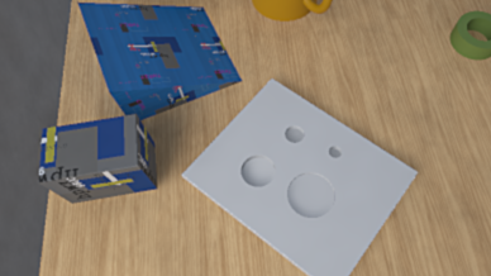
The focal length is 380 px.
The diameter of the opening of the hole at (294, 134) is 0.7 inches.
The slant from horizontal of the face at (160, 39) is 25 deg.
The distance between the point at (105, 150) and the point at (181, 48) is 5.7 inches.
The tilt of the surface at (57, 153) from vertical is 90 deg.
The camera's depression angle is 63 deg.
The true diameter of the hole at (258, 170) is 1.3 inches.
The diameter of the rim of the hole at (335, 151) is 0.5 inches.
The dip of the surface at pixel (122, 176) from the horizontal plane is 90 deg.
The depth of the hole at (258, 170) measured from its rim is 0.3 inches.
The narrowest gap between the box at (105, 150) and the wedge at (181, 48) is 1.0 inches.
